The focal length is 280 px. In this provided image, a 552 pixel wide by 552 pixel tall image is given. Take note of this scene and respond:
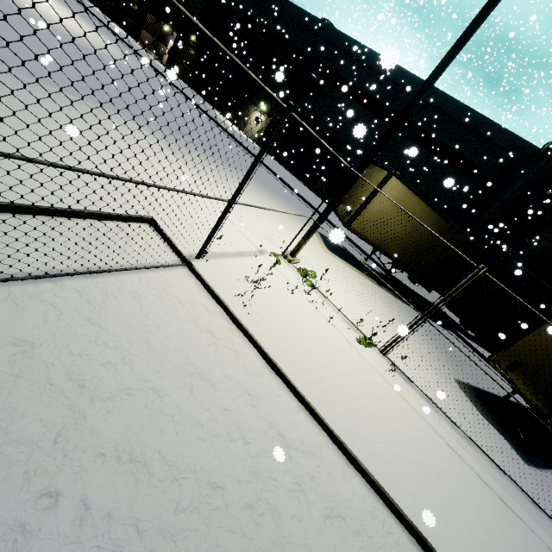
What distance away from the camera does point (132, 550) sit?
6.46 feet

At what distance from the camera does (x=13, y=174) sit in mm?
3887

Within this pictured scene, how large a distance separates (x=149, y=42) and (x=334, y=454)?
47.4 m

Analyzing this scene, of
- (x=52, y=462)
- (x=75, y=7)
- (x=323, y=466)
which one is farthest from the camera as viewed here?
(x=75, y=7)

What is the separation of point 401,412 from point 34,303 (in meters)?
5.95

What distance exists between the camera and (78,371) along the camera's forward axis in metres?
2.63

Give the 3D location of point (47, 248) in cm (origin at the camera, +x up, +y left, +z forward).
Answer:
(34, 288, 348)

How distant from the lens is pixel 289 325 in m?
5.24

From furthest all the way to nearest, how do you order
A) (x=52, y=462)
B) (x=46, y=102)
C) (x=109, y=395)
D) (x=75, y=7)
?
(x=75, y=7) > (x=46, y=102) > (x=109, y=395) > (x=52, y=462)

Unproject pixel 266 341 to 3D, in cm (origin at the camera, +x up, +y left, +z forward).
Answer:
(-106, 16, 444)

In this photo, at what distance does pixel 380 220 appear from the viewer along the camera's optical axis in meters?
11.6

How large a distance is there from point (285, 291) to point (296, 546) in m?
4.20

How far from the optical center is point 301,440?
3.58 m

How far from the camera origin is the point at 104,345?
2973 mm

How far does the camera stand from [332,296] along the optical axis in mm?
8273

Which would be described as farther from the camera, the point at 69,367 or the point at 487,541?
the point at 487,541

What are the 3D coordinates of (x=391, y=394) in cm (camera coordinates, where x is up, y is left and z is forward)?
(-239, -232, 557)

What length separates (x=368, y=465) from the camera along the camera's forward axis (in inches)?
147

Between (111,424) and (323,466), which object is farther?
(323,466)

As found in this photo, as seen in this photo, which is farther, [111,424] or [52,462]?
[111,424]

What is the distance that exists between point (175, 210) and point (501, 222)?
2187 centimetres

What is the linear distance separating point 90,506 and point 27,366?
1.28 m

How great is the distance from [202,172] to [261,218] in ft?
9.18
